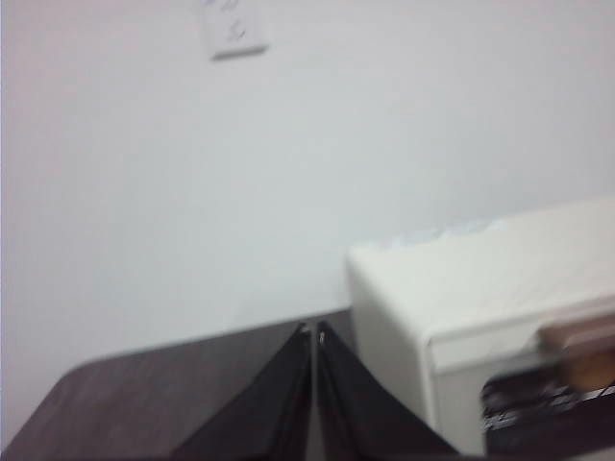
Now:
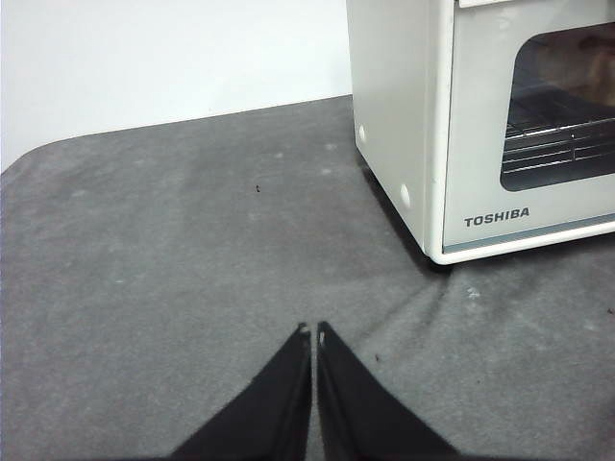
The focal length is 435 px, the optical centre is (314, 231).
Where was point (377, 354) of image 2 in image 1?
out of view
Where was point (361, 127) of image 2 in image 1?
hidden
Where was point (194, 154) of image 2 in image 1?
[218, 380]
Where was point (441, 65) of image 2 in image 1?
[426, 403]
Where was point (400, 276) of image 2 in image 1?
out of view
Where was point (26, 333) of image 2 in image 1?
out of view
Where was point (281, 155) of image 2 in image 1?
hidden
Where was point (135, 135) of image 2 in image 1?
[163, 355]
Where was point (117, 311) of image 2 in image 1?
out of view
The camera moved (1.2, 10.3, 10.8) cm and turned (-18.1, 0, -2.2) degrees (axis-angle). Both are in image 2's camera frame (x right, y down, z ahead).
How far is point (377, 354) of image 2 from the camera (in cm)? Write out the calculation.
In image 1: out of view, so can't triangulate
Estimated depth ≈ 26.0 cm
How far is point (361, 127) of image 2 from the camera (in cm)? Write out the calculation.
In image 1: hidden, so can't triangulate
Estimated depth ≈ 40.5 cm
